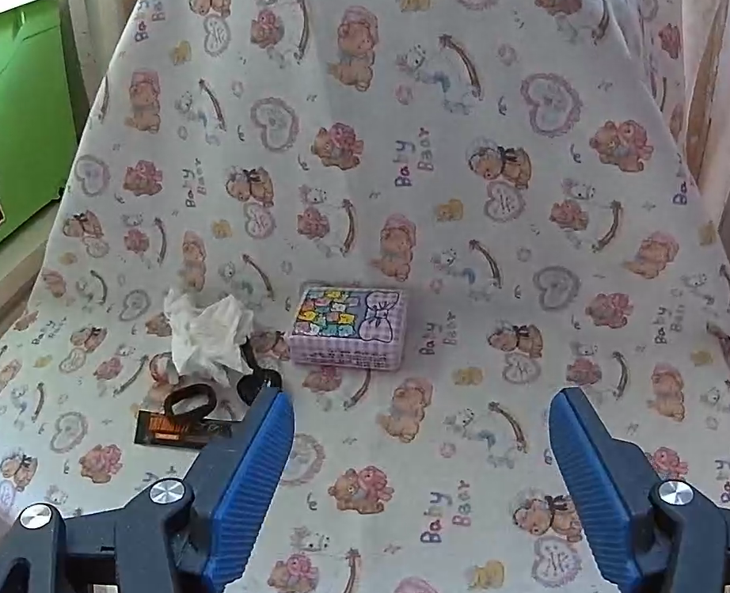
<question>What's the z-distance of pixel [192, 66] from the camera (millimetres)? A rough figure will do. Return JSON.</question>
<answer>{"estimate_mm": 291}</answer>
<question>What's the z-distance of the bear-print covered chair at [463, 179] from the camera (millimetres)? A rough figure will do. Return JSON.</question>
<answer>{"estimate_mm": 284}</answer>
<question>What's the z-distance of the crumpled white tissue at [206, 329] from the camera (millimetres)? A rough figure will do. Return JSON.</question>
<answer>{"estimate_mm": 320}</answer>
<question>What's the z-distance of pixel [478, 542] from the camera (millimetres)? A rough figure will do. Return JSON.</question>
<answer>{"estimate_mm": 214}</answer>
